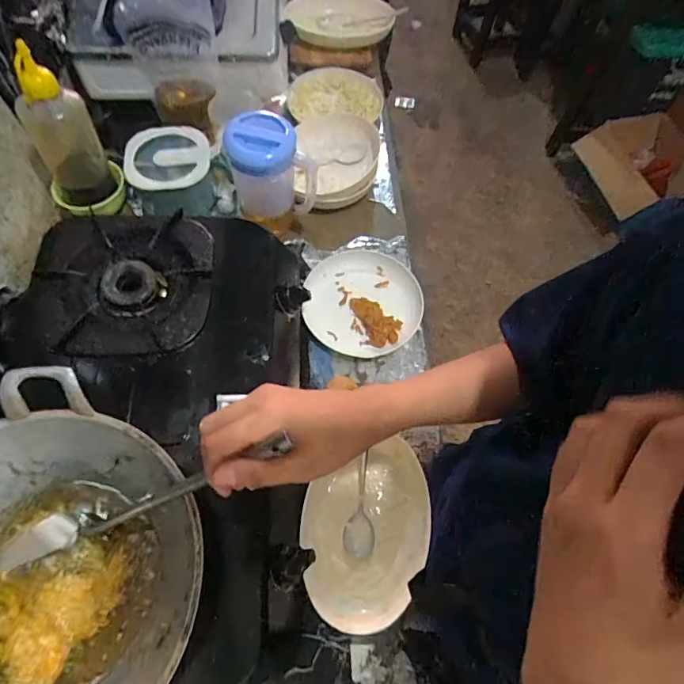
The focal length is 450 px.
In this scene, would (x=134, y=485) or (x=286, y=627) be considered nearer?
(x=134, y=485)

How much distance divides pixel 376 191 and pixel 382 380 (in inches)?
15.28

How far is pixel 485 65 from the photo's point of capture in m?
1.980

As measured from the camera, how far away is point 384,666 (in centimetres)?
54.1

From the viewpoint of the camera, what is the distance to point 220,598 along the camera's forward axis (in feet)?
1.775

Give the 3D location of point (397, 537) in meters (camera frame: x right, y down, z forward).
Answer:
(0.072, 0.256, 0.592)

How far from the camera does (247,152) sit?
63.3cm

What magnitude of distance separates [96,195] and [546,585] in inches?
32.39

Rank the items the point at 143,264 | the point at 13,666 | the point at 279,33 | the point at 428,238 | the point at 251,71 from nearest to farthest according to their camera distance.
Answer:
the point at 13,666, the point at 143,264, the point at 251,71, the point at 279,33, the point at 428,238

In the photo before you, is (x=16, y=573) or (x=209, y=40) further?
(x=209, y=40)

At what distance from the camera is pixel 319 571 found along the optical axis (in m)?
0.573

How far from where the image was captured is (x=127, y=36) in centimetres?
71.6

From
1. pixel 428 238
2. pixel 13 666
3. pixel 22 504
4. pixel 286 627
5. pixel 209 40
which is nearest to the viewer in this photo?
pixel 13 666

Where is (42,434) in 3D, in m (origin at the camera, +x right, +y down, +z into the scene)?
(-0.288, 0.089, 0.435)

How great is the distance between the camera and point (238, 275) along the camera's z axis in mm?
637

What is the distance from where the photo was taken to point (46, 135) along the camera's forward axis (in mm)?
658

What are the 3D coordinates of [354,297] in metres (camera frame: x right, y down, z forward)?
(0.020, -0.074, 0.744)

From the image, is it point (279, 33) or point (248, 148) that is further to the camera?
point (279, 33)

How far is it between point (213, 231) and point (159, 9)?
0.361m

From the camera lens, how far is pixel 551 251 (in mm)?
1960

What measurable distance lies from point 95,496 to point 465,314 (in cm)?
149.5

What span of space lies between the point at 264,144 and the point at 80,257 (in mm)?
299

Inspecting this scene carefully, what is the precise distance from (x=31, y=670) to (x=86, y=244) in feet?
1.595
